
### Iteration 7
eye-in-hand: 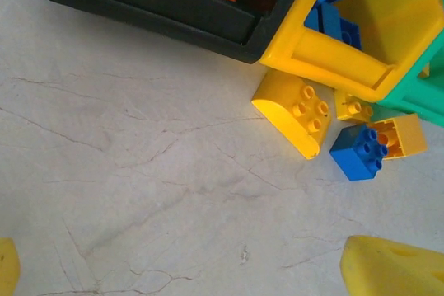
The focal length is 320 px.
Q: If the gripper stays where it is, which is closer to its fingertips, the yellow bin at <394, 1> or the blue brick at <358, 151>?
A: The blue brick

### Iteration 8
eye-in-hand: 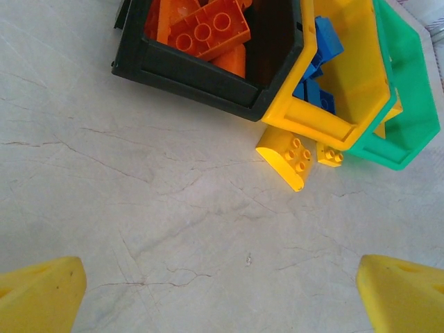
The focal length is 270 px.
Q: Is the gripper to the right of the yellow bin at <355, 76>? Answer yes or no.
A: No
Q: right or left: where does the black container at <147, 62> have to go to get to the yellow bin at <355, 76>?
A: Right
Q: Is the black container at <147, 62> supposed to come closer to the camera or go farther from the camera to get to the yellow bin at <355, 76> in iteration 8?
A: Farther
